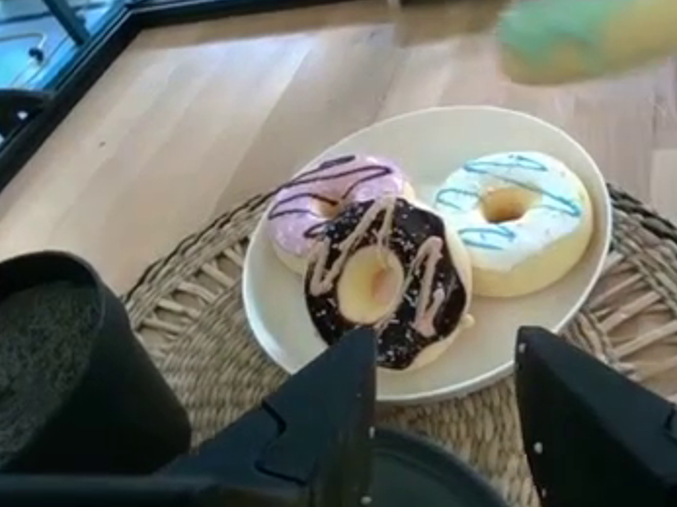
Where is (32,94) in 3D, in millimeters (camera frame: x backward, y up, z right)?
(-621, 151, -289)

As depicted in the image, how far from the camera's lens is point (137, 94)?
2.009ft

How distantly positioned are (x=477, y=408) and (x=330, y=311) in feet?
0.683

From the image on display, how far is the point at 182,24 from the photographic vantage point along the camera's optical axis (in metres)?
0.688

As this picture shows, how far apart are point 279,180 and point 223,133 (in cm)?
9.6

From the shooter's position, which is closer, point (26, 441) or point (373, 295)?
point (26, 441)

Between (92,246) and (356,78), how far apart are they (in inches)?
9.25

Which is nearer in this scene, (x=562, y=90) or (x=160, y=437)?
(x=160, y=437)

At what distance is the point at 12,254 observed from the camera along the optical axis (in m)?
0.507

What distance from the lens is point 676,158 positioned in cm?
33.5

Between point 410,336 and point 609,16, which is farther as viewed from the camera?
point 410,336

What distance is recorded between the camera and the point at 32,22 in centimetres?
366.8

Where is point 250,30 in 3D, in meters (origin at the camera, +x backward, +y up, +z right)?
(-0.624, 0.218, -0.085)

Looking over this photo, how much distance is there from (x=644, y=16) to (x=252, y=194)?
305 mm

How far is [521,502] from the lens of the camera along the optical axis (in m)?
0.072

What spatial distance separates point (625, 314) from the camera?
0.281 m

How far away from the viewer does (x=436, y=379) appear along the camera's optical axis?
8.3 cm
